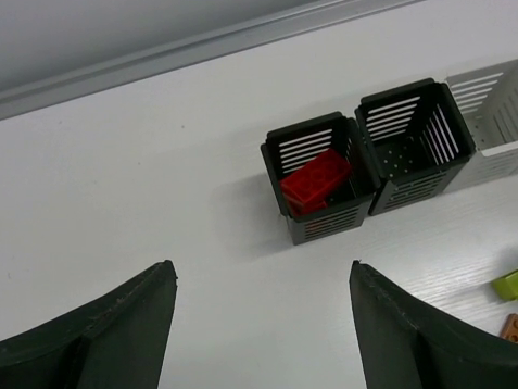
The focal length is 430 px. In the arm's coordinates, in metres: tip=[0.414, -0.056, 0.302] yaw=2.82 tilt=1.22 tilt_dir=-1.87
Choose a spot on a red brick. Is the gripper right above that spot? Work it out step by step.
Red brick: at (316, 178)
Spot straight below the gripper: (295, 337)
Gap right in the picture: about 0.026 m
Gap up in the picture: about 0.139 m
Picture right, in the arm's axes = (cos(yaw), sin(yaw)) = (cos(2.82), sin(2.82)) = (-0.949, 0.316)
Picture up, in the arm's axes = (-sin(yaw), cos(yaw)) = (-0.316, -0.949)
Move = gap right * picture right + gap up * picture up = 0.026 * (-0.949, 0.316) + 0.139 * (-0.316, -0.949) = (-0.069, -0.124) m
Goal = tip + move = (0.414, -0.056) + (-0.069, -0.124) = (0.345, -0.180) m
Distance to move = sqrt((-0.069)^2 + (-0.124)^2) = 0.142 m
Lined up (within 0.02 m)? 0.142 >= 0.02, so no
